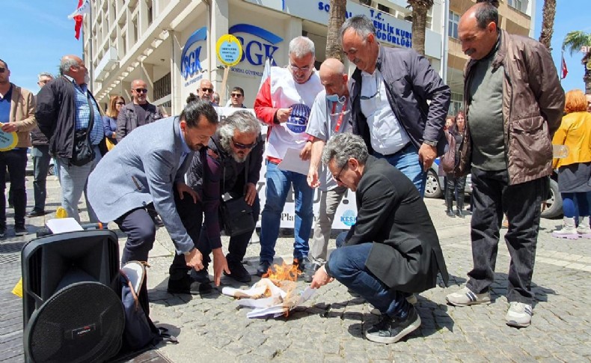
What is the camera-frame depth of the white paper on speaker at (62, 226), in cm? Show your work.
Edge pixels: (47, 227), (78, 223)
Actual size parallel to the image plane ≈ 17.4 cm
Size in pixels = √((78 - 47)² + (227 - 223)²) = 31 px
Focal length ≈ 400 px
Distance from the camera = focal length × actual size / size in pixels = 400 × 17.4 / 31 = 224.5 cm
